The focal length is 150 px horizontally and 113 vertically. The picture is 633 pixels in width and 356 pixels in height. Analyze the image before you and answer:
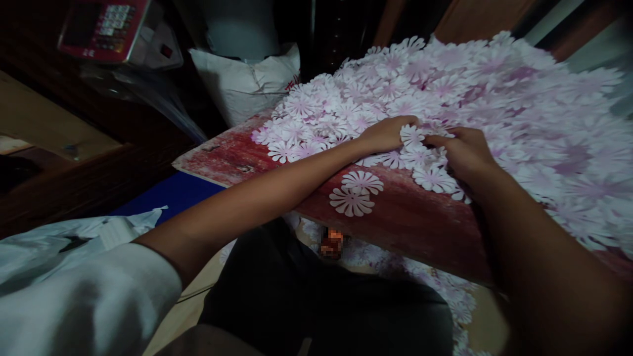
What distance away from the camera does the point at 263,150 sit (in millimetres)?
280

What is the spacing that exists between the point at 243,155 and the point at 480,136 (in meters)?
0.364

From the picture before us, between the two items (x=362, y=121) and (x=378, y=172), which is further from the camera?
(x=362, y=121)

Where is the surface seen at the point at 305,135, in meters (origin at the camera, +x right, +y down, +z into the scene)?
(-0.007, -0.104, 0.287)

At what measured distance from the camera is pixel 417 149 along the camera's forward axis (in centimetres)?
25.4

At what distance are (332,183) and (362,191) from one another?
45 millimetres

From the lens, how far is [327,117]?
293 millimetres

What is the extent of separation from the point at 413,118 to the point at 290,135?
214 millimetres

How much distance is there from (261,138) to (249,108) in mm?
273

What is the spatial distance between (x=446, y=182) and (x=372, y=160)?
114 mm

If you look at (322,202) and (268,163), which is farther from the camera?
(268,163)

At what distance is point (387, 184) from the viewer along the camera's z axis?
0.237 meters

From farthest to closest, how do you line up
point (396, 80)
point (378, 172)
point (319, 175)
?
point (396, 80)
point (378, 172)
point (319, 175)

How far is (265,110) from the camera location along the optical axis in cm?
38.8

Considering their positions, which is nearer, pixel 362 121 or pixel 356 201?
pixel 356 201

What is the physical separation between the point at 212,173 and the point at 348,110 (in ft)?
0.975

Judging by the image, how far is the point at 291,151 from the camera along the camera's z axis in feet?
0.899

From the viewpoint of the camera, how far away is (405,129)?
237mm

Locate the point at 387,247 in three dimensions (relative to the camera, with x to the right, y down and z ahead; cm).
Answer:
(8.9, 10.4, 17.5)

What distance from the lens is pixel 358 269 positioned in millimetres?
532

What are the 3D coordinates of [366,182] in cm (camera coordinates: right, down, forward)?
(8.6, 0.9, 23.4)

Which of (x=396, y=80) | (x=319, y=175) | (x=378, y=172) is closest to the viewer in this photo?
(x=319, y=175)

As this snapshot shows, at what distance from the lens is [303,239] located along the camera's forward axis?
600 mm
